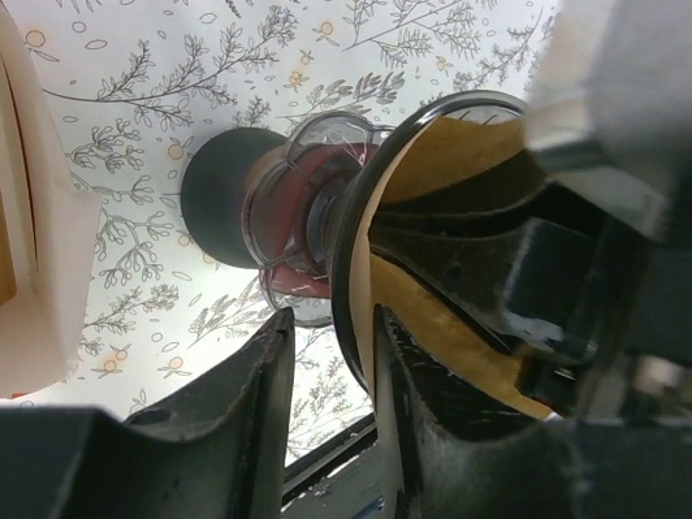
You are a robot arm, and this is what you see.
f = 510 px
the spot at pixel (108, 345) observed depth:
30.6 cm
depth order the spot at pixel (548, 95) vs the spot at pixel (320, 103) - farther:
The spot at pixel (320, 103)
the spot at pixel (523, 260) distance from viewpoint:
9.4 cm
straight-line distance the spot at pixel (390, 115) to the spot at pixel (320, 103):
6.2 cm
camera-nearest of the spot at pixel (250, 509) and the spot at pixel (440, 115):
The spot at pixel (250, 509)
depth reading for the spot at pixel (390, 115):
38.7 cm
